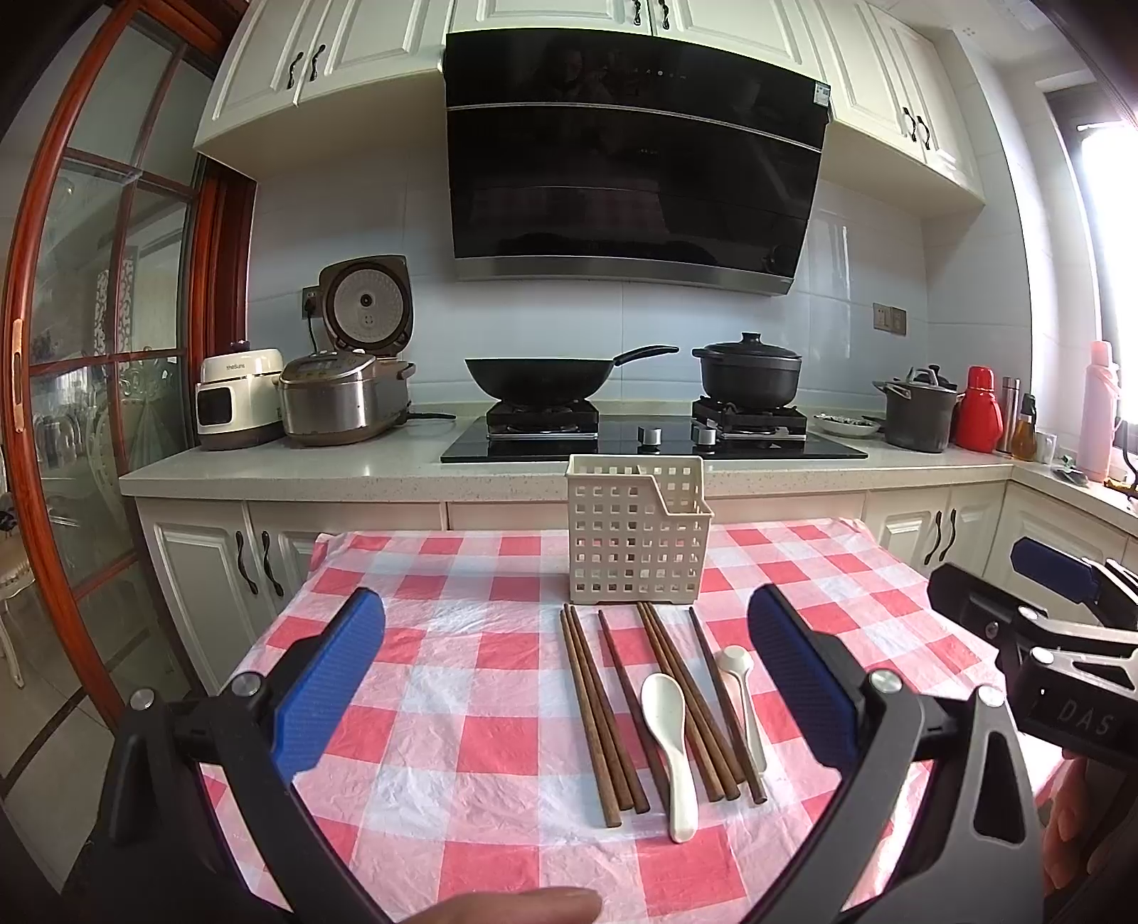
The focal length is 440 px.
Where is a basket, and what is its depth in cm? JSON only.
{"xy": [638, 514], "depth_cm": 43.0}
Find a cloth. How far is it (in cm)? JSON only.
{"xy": [452, 777], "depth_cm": 23.7}
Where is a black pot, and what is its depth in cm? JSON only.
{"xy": [752, 373], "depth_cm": 82.9}
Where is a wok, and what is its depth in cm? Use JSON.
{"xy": [527, 383], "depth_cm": 81.2}
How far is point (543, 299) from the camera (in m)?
1.13
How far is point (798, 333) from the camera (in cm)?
119.6
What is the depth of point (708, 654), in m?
0.37
